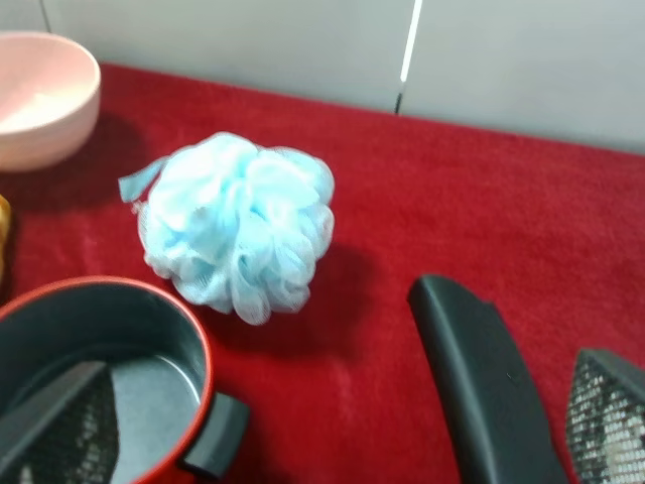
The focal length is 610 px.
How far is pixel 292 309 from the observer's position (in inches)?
17.35

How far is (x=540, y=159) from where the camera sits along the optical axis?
62.9 centimetres

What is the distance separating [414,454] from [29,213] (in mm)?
365

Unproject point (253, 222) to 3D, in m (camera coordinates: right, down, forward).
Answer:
(-0.047, -0.014, 0.408)

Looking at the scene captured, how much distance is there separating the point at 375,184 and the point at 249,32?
8.56 inches

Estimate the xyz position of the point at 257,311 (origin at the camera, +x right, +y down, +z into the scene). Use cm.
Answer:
(-4.7, 4.7, 42.8)

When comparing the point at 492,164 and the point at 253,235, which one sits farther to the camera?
the point at 492,164

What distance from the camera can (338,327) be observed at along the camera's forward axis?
0.471 meters

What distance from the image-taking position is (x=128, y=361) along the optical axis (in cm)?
43.2

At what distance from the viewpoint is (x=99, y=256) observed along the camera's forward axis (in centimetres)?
49.5

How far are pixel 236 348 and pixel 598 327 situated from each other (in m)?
0.286

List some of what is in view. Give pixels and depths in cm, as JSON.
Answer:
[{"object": "pouf", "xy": [240, 224], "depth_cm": 40.6}]

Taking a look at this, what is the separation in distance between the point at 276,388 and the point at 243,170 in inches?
6.12

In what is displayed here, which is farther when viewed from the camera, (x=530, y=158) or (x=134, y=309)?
(x=530, y=158)

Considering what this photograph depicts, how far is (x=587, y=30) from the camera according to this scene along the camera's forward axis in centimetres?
59.4

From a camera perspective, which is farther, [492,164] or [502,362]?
[492,164]

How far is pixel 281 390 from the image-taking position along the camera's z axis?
1.415ft

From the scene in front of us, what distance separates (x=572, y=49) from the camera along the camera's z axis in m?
0.609
